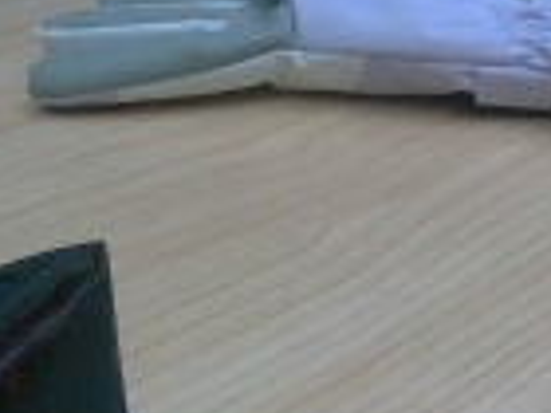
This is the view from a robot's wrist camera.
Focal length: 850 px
Guess how far the surface at (202, 387) is from the lens. In cm, please.
19.4 centimeters
Guess how far the surface at (470, 17) is from the lens. In cm, please.
28.3 centimeters
Guess how far the surface at (96, 214) is from the lens. In cm, please.
26.5 centimeters
Guess how far the surface at (17, 214) is from the lens. In cm, please.
27.1 centimeters
Guess how far the surface at (446, 17) is from the lens. In cm, please.
28.5 centimeters
Guess how far the surface at (84, 285) is from the lens. In cm, please.
8.9 centimeters
